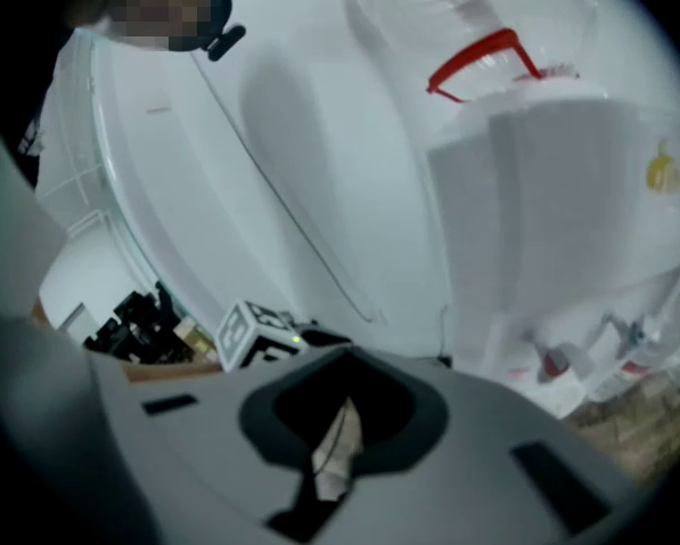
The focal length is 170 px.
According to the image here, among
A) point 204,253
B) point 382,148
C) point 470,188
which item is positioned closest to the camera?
point 470,188

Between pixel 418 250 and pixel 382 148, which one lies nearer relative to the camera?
pixel 382 148

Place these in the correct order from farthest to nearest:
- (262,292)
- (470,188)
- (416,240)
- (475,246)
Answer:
(262,292) > (416,240) > (475,246) > (470,188)

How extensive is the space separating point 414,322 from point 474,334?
0.42 metres

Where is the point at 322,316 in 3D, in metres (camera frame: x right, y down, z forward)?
(-0.072, 0.184, 0.708)

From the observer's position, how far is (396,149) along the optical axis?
283 mm

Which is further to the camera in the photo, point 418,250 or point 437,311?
point 437,311

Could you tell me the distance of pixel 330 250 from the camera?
1.606 feet

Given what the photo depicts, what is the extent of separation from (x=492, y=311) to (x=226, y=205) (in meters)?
0.73

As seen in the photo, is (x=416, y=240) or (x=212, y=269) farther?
(x=212, y=269)

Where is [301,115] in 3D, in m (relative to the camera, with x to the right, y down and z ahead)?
(-0.089, -0.344, 0.293)

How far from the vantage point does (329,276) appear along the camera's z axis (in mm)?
554

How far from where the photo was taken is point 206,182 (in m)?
0.47

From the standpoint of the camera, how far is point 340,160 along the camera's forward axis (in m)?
0.33

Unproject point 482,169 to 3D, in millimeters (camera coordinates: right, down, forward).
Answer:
(74, -54, 65)

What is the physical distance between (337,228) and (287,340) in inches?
12.92

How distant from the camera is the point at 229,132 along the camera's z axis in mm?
360

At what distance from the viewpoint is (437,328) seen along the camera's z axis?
1.776ft

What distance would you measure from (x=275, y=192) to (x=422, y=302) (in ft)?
1.76

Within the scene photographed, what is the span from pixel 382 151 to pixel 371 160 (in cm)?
2.8

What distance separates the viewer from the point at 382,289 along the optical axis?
51.3cm

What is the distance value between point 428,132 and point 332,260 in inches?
15.65

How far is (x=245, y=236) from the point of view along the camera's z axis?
0.58 meters
